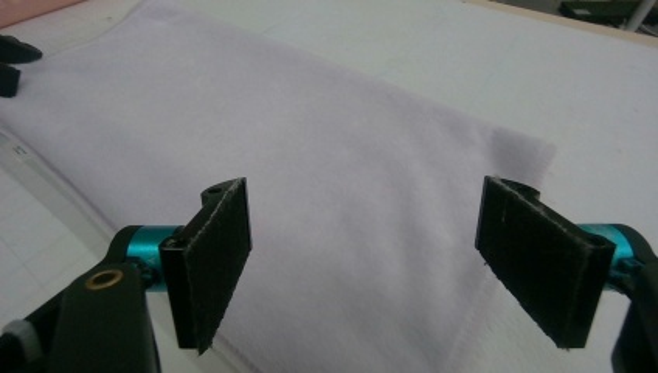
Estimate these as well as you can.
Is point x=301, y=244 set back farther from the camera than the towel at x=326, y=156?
no
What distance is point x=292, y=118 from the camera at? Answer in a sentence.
As far as I can tell, point x=292, y=118 is 23.9 centimeters from the camera.
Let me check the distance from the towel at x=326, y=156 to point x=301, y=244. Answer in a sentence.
The actual distance between the towel at x=326, y=156 and point x=301, y=244 is close to 6.5 centimeters.
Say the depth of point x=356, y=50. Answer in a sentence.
The camera is separated from point x=356, y=50 by 30.0 centimeters.
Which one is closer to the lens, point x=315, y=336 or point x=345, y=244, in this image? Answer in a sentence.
Comparing how far point x=315, y=336 and point x=345, y=244 are from the camera, the nearer is point x=315, y=336.
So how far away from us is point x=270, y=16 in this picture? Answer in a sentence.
From the lens, point x=270, y=16 is about 35.3 centimeters away.
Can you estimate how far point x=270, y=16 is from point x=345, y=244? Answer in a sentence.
The distance from point x=345, y=244 to point x=270, y=16 is 28.4 centimeters.
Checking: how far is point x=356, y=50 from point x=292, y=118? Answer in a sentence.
In the real scene, point x=356, y=50 and point x=292, y=118 are separated by 10.8 centimeters, point to point.
